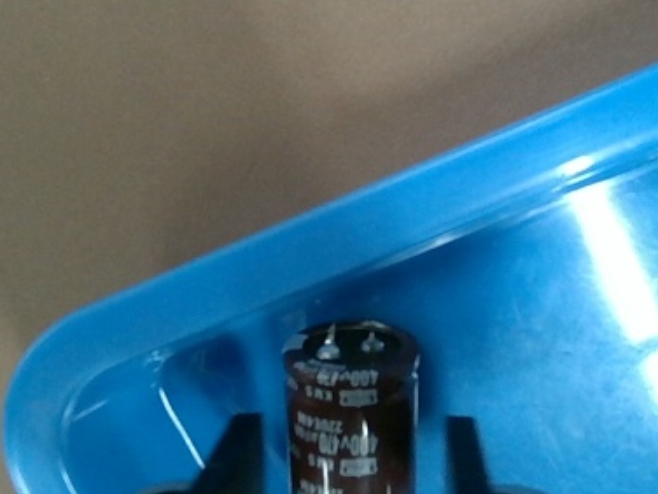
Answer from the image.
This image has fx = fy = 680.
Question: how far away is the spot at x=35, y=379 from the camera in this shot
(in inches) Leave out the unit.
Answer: 5.7

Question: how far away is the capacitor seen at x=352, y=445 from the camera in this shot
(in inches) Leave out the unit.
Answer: 5.4

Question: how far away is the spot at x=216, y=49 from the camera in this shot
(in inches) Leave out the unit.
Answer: 5.9

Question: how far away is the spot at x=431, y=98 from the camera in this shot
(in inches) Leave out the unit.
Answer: 5.8

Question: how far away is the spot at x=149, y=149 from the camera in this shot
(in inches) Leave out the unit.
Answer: 6.3

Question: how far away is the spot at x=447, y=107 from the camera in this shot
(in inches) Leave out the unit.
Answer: 5.8

